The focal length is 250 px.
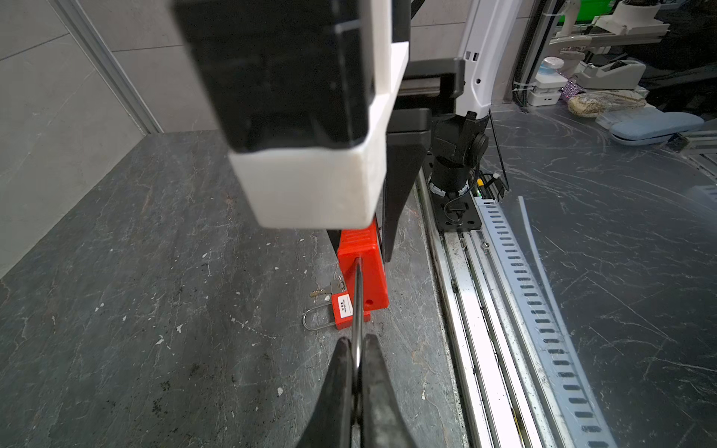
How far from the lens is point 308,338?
32.2 cm

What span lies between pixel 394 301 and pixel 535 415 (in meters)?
0.176

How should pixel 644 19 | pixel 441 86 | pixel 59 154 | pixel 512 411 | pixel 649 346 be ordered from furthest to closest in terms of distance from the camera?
pixel 644 19 → pixel 59 154 → pixel 649 346 → pixel 512 411 → pixel 441 86

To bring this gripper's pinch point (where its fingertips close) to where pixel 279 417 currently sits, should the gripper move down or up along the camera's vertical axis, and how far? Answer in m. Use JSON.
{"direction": "down", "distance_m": 0.156}

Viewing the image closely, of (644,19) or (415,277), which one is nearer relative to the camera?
(415,277)

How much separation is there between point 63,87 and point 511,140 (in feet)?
3.203

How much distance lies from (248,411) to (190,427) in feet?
0.200

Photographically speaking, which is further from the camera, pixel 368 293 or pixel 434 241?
pixel 434 241

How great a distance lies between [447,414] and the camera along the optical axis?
26.3 cm

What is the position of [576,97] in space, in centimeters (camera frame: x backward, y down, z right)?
(-59.7, -25.5, 52.1)

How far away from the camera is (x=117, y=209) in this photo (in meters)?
0.509

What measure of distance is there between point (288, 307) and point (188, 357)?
13.1 centimetres

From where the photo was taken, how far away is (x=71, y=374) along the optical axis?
313 millimetres

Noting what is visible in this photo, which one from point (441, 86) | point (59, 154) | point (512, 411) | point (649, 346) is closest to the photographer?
point (441, 86)

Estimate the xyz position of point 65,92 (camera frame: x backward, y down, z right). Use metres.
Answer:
(-0.540, -0.240, -0.632)

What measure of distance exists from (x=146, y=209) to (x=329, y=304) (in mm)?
435

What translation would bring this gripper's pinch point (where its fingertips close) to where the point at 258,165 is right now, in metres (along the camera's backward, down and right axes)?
(0.044, -0.060, -0.019)

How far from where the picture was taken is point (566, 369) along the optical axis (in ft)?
0.914

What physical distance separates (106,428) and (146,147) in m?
0.607

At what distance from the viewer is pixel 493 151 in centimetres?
53.6

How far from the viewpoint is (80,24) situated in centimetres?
56.0

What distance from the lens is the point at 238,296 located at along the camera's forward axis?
36.5 centimetres

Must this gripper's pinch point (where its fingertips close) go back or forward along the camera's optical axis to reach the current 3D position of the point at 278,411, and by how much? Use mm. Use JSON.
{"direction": "forward", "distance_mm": 180}

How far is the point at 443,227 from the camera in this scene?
0.410 metres

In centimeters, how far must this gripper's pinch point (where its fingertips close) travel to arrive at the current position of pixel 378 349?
1.2

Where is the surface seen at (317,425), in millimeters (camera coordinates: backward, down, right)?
(-59, 47, -10)

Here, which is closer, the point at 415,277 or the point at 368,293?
the point at 368,293
